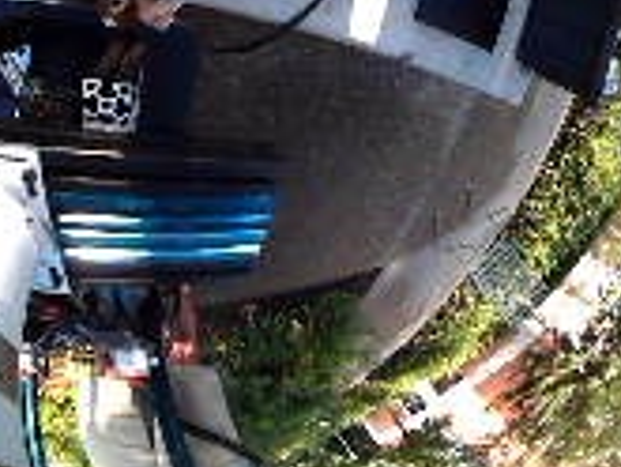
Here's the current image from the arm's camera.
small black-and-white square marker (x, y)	111,99
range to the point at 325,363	1.91 meters
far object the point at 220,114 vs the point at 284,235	The point at 284,235
